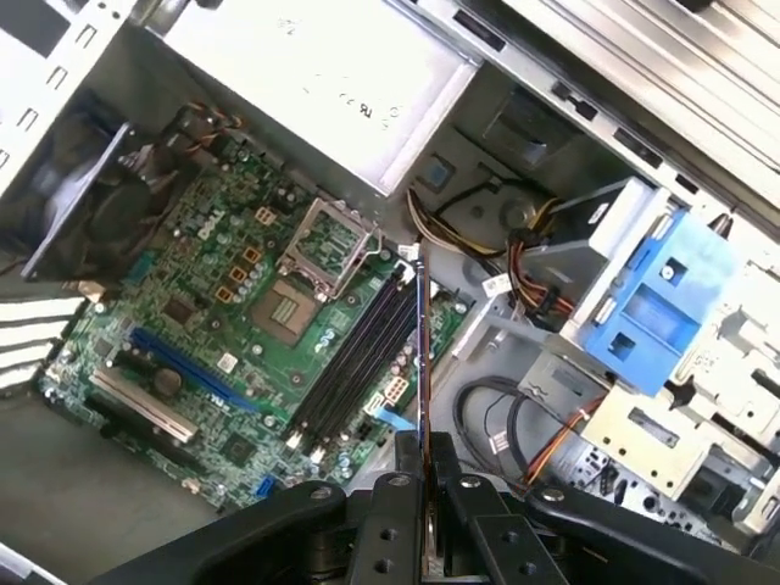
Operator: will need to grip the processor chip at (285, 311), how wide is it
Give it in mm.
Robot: Approximately 41 millimetres.
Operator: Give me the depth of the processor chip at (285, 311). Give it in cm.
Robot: The camera is 37.0 centimetres from the processor chip at (285, 311).
